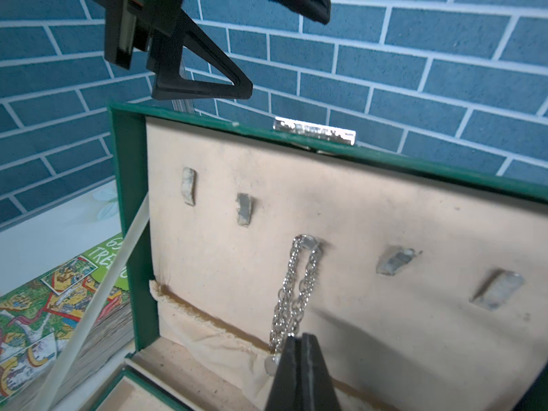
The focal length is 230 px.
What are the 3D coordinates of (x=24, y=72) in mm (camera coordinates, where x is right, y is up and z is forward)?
(-370, 185, 388)

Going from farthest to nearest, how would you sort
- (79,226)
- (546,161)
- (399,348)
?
(79,226)
(546,161)
(399,348)

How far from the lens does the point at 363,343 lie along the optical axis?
11.7 cm

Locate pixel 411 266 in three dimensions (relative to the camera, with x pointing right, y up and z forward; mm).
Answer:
(62, -26, 98)

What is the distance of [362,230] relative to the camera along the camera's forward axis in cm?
10.3

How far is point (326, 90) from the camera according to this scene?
36.6 cm

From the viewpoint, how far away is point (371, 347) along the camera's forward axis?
0.115m

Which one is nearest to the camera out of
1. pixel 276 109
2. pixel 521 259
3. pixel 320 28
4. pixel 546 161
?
pixel 521 259

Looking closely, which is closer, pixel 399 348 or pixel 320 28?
pixel 399 348

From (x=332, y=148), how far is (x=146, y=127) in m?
0.113

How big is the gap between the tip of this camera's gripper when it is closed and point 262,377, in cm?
7.1

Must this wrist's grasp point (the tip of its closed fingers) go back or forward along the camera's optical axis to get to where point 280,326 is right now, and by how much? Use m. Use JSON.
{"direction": "forward", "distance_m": 0.040}

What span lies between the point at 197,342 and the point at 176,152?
0.388 ft

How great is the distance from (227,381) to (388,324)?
12.1cm

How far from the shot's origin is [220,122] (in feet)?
0.387

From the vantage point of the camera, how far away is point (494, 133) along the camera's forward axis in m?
0.261

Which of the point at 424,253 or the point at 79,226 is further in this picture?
the point at 79,226

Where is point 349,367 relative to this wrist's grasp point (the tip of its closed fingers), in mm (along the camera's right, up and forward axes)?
(33, -32, 31)

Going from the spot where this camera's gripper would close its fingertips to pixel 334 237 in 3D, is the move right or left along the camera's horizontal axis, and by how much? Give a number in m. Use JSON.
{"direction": "right", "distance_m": 0.020}

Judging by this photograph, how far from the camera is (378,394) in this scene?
0.120 meters

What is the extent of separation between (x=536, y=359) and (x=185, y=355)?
20.5 centimetres

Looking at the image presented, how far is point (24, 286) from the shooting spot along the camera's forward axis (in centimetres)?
26.3

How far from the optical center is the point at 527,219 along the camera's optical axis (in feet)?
0.247

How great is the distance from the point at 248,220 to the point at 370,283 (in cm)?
7.0

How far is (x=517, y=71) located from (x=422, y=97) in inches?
3.57

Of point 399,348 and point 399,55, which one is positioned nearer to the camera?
point 399,348

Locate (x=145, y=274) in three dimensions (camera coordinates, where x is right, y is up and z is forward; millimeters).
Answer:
(-91, -46, 173)
